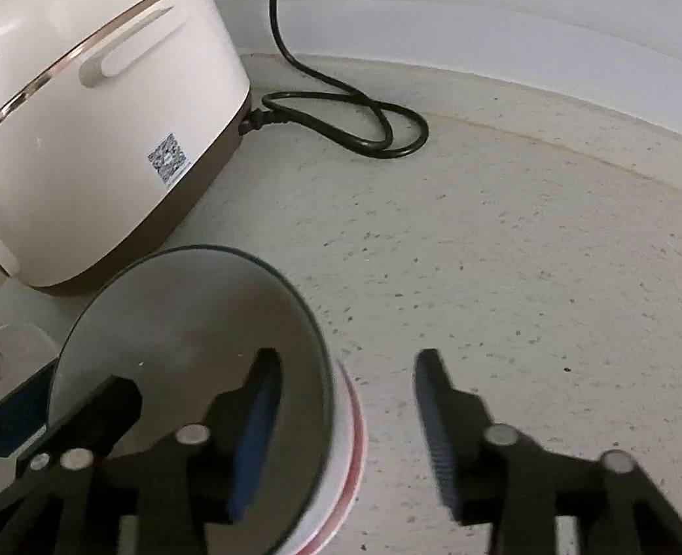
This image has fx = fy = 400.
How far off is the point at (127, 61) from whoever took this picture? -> The camera is 7.4 in from the point at (127, 61).
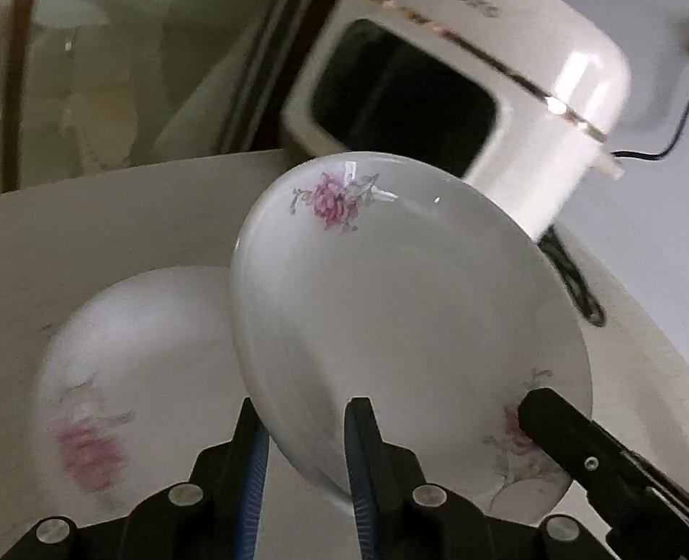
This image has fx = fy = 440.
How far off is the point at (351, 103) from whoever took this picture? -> The camera is 9.4 in from the point at (351, 103).
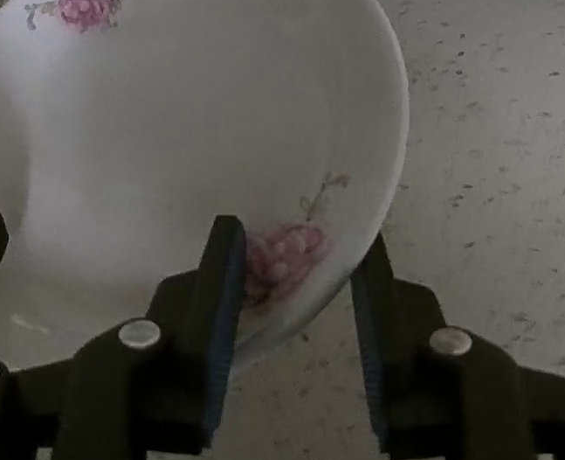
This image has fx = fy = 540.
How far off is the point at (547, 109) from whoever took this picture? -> The camera is 6.3 in from the point at (547, 109).
